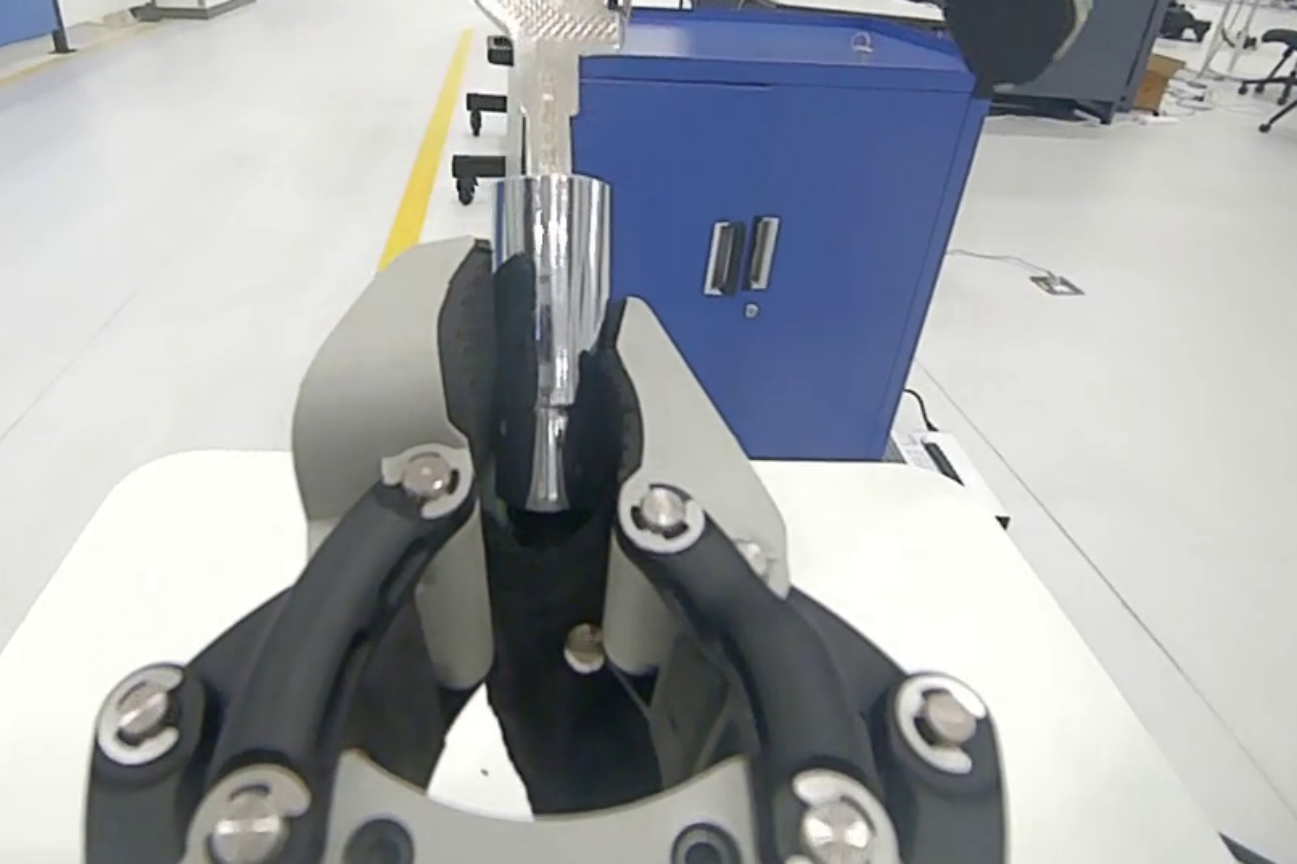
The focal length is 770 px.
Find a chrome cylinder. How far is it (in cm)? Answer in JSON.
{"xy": [547, 224], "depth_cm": 11.7}
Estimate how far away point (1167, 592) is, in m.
1.285
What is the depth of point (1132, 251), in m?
2.619
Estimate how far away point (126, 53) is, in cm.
467.6
